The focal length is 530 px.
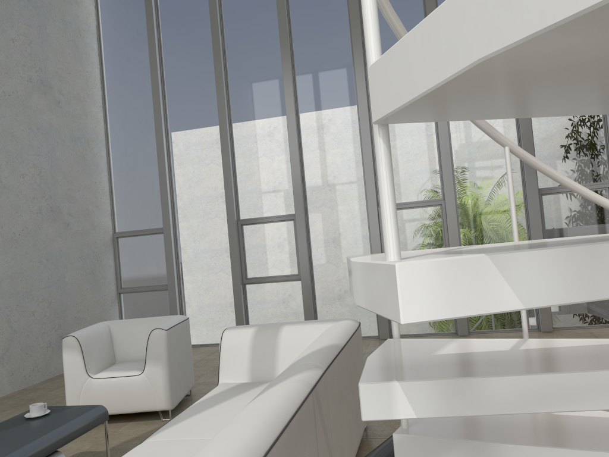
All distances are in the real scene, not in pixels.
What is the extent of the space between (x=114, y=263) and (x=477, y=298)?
7307 millimetres

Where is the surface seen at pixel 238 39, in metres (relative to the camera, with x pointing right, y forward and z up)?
(-0.86, 6.94, 2.48)

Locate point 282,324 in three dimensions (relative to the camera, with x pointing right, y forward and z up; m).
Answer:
(-0.14, 3.52, -0.64)

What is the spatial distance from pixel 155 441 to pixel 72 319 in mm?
4395

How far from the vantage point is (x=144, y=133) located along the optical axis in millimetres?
7238

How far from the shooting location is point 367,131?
253 inches

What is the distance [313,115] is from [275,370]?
13.4 feet

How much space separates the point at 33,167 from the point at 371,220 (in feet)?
12.9

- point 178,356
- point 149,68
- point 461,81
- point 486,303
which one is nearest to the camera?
point 461,81

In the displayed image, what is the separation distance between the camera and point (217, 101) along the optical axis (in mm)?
6874

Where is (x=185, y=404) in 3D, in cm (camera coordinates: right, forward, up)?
(-98, 434, -145)

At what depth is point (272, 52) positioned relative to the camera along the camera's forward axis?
6835 millimetres

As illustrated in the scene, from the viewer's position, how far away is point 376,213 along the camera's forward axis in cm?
640

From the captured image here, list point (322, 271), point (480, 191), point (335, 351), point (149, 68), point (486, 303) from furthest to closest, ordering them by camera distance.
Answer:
point (149, 68), point (322, 271), point (480, 191), point (335, 351), point (486, 303)

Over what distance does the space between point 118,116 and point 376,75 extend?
744 cm

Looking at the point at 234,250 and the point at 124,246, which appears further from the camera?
the point at 124,246

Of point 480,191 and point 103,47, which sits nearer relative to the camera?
point 480,191

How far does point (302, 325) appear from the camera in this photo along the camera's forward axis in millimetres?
3458

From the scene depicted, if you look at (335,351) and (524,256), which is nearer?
(524,256)

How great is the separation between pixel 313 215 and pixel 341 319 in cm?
331

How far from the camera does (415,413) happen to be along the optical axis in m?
0.82

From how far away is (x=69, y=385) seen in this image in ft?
13.0

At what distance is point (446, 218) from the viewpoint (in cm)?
629
